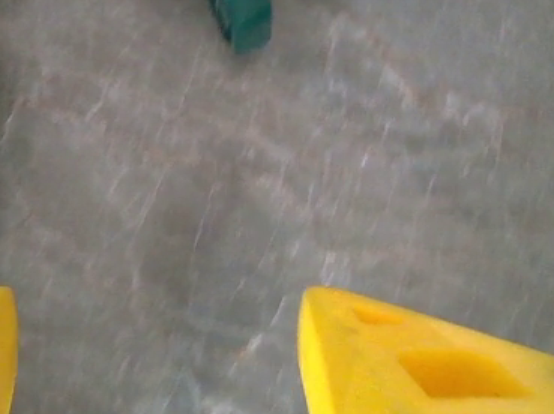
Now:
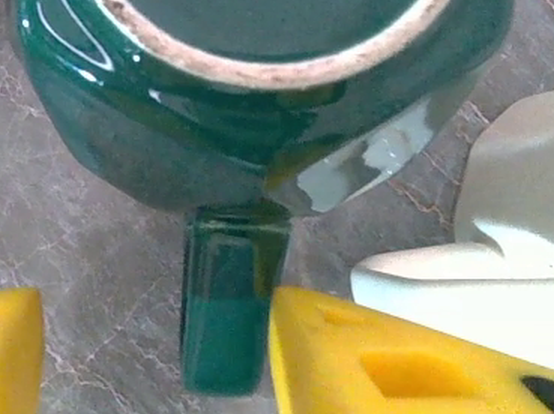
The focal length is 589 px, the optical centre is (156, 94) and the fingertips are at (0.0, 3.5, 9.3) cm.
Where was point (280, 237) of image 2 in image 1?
out of view
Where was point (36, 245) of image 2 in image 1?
[118, 52]
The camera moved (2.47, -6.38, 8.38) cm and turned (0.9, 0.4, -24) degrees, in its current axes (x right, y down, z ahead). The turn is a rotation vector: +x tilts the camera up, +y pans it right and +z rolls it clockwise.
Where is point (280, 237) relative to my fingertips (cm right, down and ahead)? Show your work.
Same point in image 1: out of view, so can't triangulate
Estimated depth ≈ 8.8 cm
Right of the camera = (x - centre x) × depth / focal length = (280 - 156) × 8.8 / 589 = 1.9 cm
Down from the camera = (y - centre y) × depth / focal length = (237 - 94) × 8.8 / 589 = 2.1 cm
Offset = (right, down, depth) - fingertips = (1.9, 2.1, 8.8) - (0.0, 3.5, 9.3) = (1.9, -1.4, -0.5) cm
Between the fingers? maybe
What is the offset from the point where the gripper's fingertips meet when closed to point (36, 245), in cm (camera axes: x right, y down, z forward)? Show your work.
Same point in image 1: (118, 52)
Lens distortion: small
Without the rotation = (118, 52) rotated by (-0.9, -0.4, 24) degrees = (132, 48)
Shift in y = 48 - 245 = -197 px
Pixels from centre = 48 - 94 = -46 px
Depth = (focal length × move down - pixels from centre × move ahead) / shift = (589 × (-6.38) - (-46) × 8.38) / (-197) = (-3757.82 - (-385.48)) / (-197) = -3372.34 / (-197) = 17.1 cm
Right of the camera = (x - centre x) × depth / focal length = (36 - 156) × 17.1 / 589 = -3.5 cm
Down from the camera = (y - centre y) × depth / focal length = (245 - 94) × 17.1 / 589 = 4.4 cm
Offset = (right, down, depth) - fingertips = (-3.5, 4.4, 17.1) - (0.0, 3.5, 9.3) = (-3.5, 0.9, 7.8) cm
Between the fingers? no
